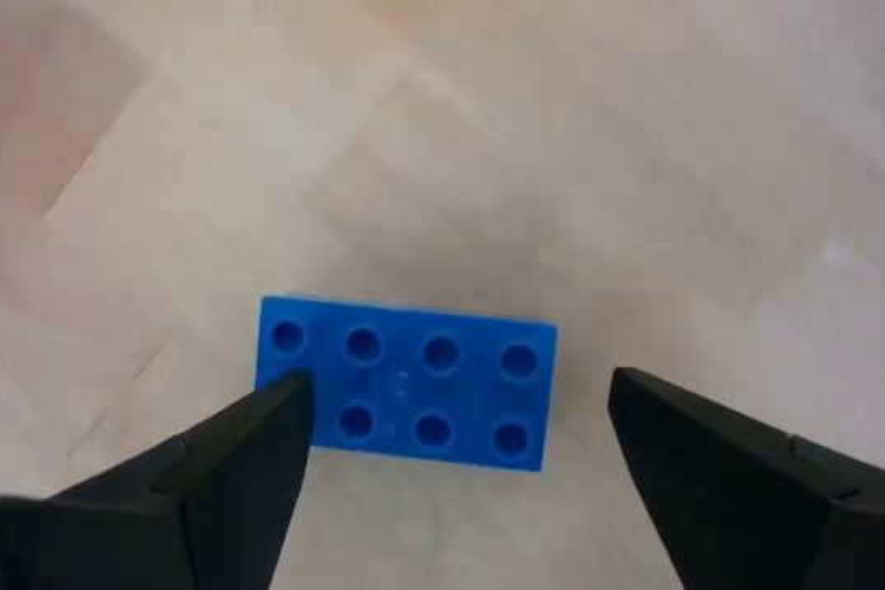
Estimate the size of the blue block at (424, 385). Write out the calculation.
Physical size: about 6.4 cm
Opposite edges: (257, 369), (549, 398)
Size in the image = sqrt((549 - 257)^2 + (398 - 369)^2) = 293 px
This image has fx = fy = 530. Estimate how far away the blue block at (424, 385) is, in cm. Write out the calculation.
Depth = focal length * physical size / size in the image = 530 * 6.4 / 293 = 11.6 cm
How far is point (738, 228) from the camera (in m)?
0.125
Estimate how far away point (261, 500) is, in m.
0.078
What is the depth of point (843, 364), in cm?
12.4
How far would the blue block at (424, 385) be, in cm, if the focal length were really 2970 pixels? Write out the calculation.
Depth = focal length * physical size / size in the image = 2970 * 6.4 / 293 = 64.9 cm
